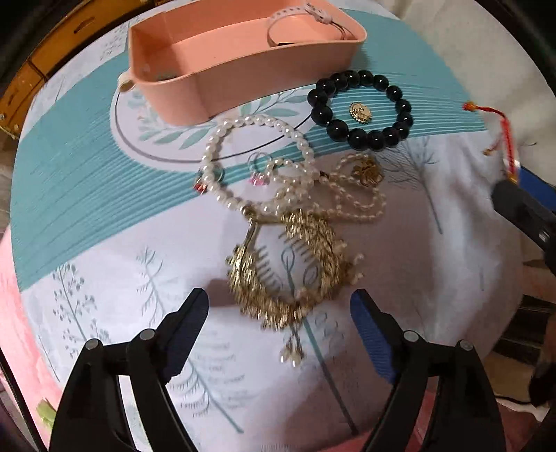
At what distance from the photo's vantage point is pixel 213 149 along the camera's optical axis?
0.424 ft

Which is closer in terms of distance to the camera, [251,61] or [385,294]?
[251,61]

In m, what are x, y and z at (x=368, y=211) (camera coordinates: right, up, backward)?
(0.062, 0.016, -0.134)

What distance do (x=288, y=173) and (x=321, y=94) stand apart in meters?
0.07

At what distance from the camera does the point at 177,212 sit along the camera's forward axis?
125 millimetres

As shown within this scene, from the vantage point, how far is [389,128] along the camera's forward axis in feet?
0.42

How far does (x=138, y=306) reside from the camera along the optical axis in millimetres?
119

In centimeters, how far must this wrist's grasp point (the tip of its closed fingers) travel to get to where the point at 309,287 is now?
2.1

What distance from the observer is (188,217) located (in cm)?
12.6

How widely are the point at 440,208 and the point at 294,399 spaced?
0.627 ft

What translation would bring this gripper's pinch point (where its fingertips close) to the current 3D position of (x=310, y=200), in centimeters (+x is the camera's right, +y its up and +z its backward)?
(2.1, 5.6, 0.0)

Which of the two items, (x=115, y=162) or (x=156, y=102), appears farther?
(x=115, y=162)

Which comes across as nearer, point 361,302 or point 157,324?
point 361,302

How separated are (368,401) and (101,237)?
0.812 feet

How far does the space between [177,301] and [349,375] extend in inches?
5.19

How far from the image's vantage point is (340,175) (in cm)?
13.2

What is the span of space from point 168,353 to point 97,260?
11.1 centimetres

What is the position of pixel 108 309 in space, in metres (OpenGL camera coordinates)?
(-0.126, -0.055, -0.116)

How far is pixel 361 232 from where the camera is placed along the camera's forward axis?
13.3 cm

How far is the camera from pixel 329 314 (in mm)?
128

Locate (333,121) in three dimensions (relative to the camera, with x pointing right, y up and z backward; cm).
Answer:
(3.8, 7.6, -12.5)

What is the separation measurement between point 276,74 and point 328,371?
208mm

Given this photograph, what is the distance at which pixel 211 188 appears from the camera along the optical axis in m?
0.13

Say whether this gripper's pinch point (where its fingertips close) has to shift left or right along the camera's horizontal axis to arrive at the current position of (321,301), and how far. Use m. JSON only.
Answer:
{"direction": "right", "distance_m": 0.028}

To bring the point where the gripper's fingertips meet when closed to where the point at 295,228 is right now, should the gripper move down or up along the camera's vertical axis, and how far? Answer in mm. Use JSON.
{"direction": "up", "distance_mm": 39}
